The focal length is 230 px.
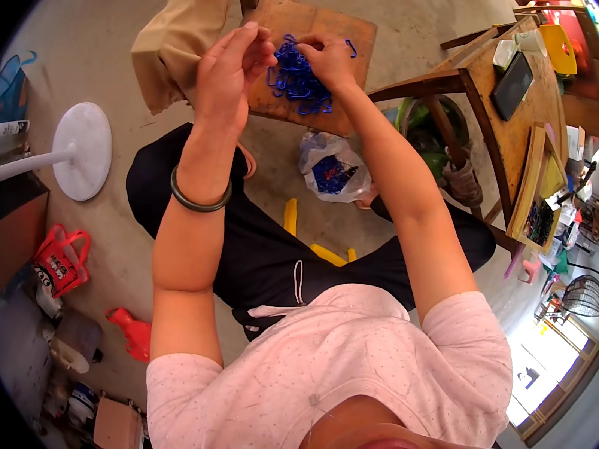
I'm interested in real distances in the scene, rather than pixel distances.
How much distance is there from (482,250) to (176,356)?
0.71 metres

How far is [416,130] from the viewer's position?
2.136ft

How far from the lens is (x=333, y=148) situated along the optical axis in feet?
1.74

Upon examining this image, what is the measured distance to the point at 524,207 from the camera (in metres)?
0.33

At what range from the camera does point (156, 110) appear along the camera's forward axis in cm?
21.2

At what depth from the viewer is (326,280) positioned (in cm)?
40.9

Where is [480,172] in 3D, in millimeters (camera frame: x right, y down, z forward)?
(961, -279, 930)

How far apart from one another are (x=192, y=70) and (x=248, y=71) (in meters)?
0.07

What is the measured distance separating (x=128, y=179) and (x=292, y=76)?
1.131 ft

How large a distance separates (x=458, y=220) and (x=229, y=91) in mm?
644

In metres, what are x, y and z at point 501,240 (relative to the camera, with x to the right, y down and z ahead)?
(0.576, 0.049, 0.469)

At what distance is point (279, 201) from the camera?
78.4 centimetres

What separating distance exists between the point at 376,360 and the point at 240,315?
0.922 ft

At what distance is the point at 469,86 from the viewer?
10.37 inches

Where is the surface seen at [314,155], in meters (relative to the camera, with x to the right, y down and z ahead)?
(0.035, -0.172, 0.556)

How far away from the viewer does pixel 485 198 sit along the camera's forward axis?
96.2 cm

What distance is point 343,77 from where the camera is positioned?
0.28 metres

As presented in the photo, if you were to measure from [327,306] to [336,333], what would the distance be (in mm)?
126
